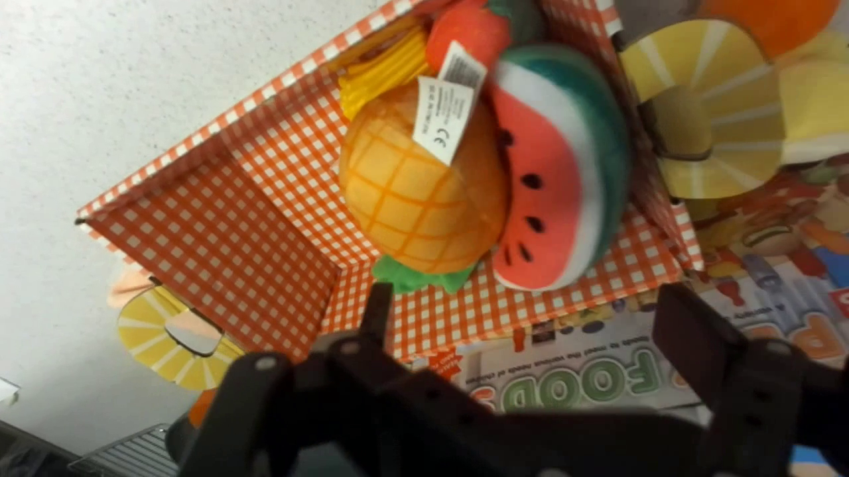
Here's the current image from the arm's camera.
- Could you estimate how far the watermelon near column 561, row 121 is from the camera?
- Looks like 18.9 centimetres.
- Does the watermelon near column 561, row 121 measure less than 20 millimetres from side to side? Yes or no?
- no
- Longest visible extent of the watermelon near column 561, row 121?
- Approximately 11.3 centimetres.
